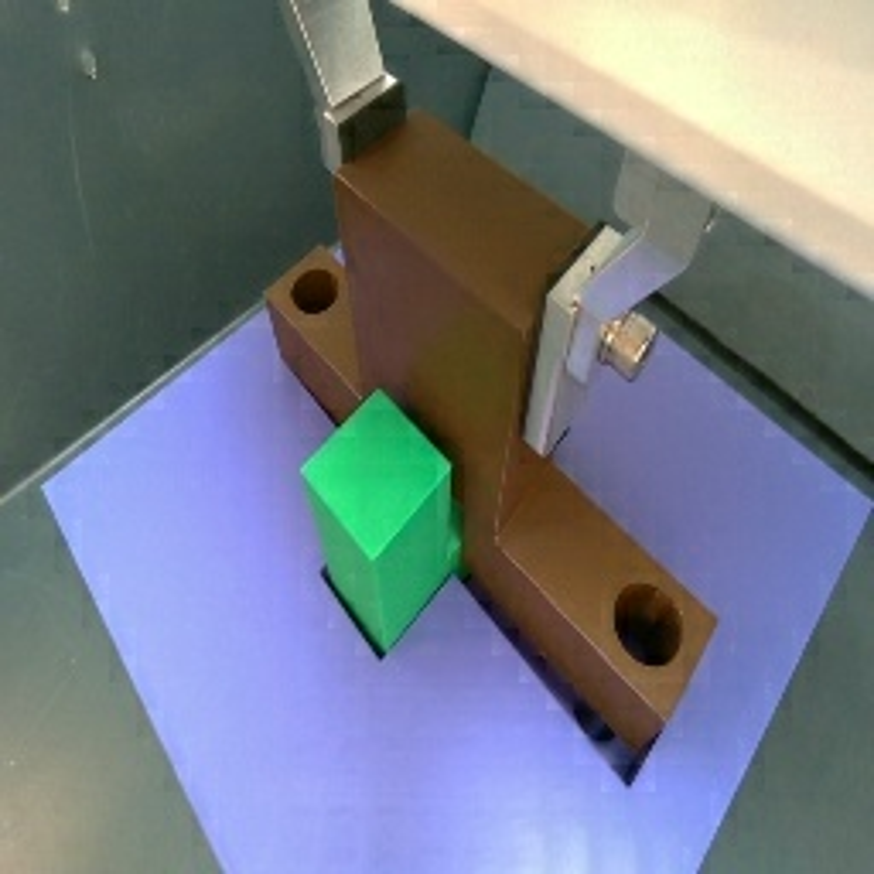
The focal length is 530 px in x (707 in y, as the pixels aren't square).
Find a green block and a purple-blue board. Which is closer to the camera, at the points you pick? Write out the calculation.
Green block: pixel (377, 489), depth ≈ 14.4 cm
Purple-blue board: pixel (189, 530), depth ≈ 19.8 cm
Comparison: 14.4 < 19.8
Closer to the camera: green block
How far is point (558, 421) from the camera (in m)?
0.128
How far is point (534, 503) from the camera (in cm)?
17.5
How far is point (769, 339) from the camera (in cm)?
28.8
